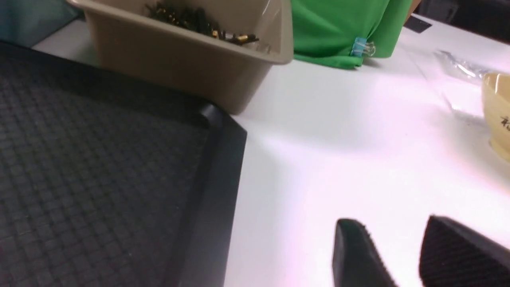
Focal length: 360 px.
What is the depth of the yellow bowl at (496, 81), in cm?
58.2
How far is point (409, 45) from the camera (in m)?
0.927
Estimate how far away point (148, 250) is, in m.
0.258
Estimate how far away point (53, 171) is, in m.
0.289
